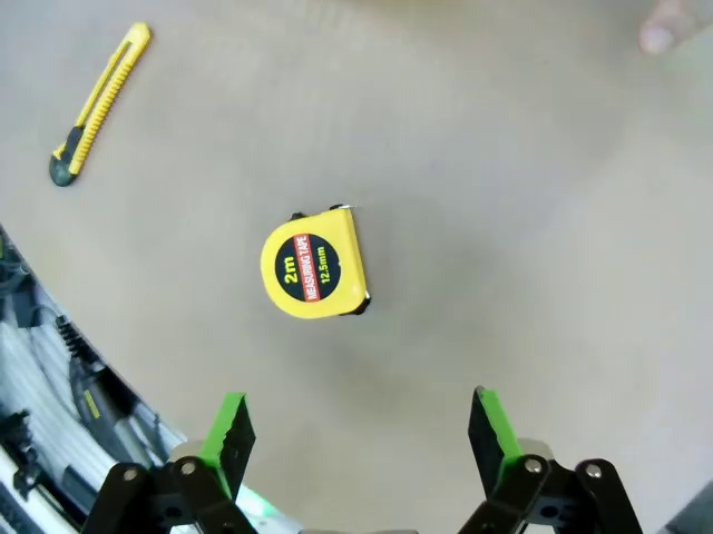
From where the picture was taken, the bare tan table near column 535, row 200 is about nine inches away.
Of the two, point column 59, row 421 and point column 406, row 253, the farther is point column 59, row 421.
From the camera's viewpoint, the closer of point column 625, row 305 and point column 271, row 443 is point column 625, row 305.
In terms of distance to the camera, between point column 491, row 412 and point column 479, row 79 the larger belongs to point column 479, row 79.
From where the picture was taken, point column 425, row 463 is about ten inches away.
